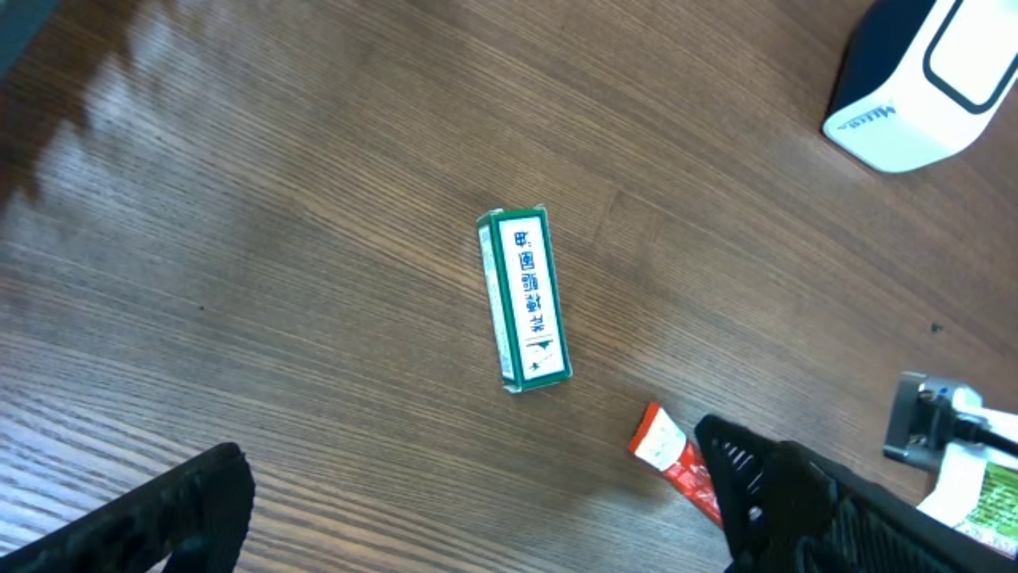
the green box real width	3.6 centimetres
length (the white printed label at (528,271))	8.4 centimetres
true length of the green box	9.3 centimetres
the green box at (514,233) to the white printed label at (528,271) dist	2.1 centimetres
